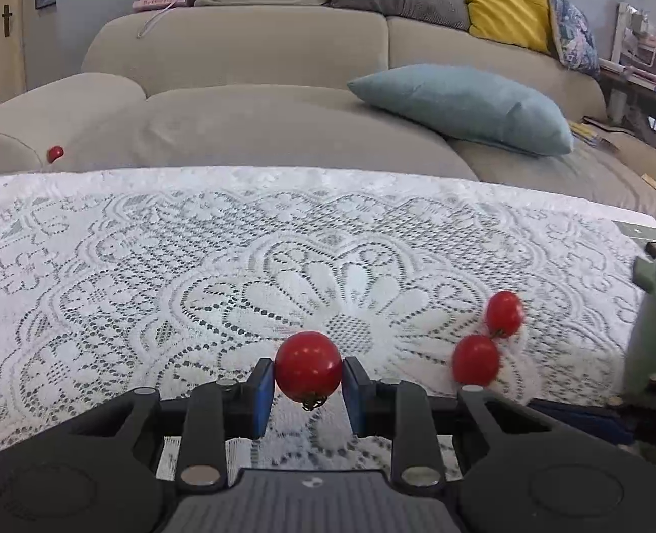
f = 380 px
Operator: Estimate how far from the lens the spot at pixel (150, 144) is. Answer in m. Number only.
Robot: 0.508
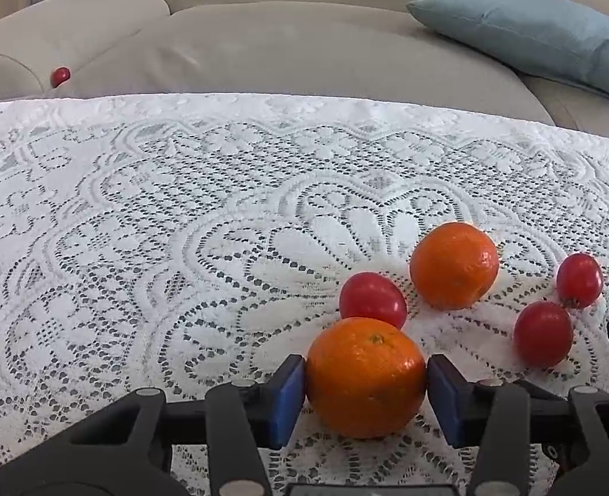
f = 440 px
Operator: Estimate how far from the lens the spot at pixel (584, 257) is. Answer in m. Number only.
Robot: 0.209
